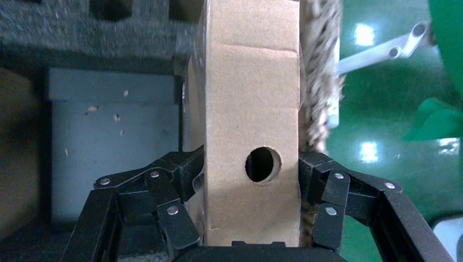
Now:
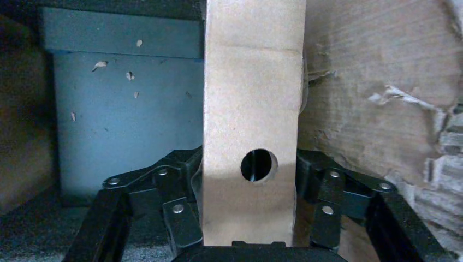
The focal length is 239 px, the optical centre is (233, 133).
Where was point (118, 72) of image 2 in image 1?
[107, 115]
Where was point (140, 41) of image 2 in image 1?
[126, 91]
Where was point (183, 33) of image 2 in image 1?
[160, 84]
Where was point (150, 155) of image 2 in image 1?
hidden
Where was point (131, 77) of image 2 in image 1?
[118, 118]
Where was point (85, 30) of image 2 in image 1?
[82, 83]
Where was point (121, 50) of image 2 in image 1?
[110, 98]
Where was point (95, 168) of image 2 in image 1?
[84, 197]
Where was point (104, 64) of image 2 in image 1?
[94, 109]
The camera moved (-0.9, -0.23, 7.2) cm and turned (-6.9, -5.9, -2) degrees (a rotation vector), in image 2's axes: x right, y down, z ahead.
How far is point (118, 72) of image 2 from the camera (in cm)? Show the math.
Match in image 1: (107, 115)
Lens distortion: small
Without the rotation = (107, 115) rotated by (6.9, 5.9, 2) degrees = (136, 83)
Disparity in x = 136 − 118 = 18 px
Pixels from centre = 136 − 233 = -97 px
Depth = (focal length × move right − pixels from centre × move ahead) / disparity = (239 × (-0.9) − (-97) × 7.2) / 18 = (-215.1 − (-698.4)) / 18 = 483.3 / 18 = 26.9 cm
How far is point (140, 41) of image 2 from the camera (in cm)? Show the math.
Match in image 1: (126, 91)
Lens distortion: small
Without the rotation = (126, 91) rotated by (6.9, 5.9, 2) degrees = (154, 60)
Disparity in y = 60 − 41 = 19 px
Pixels from centre = 60 − 133 = -73 px
Depth = (focal length × move down − pixels from centre × move ahead) / disparity = (239 × (-0.23) − (-73) × 7.2) / 19 = (-54.97 − (-525.6)) / 19 = 470.63 / 19 = 24.8 cm
